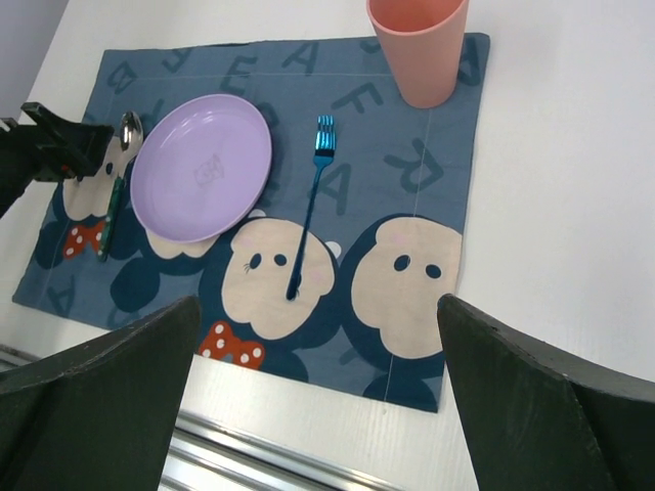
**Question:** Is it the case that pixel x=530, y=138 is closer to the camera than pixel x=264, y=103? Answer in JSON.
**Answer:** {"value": true}

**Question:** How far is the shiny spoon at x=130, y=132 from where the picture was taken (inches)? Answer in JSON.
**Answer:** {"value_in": 21.8}

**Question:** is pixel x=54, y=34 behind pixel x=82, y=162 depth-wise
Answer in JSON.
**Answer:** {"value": true}

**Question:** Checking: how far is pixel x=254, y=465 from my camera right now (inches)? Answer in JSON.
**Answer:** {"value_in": 15.7}

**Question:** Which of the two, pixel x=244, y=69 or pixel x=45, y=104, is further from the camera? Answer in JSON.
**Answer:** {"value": "pixel x=45, y=104"}

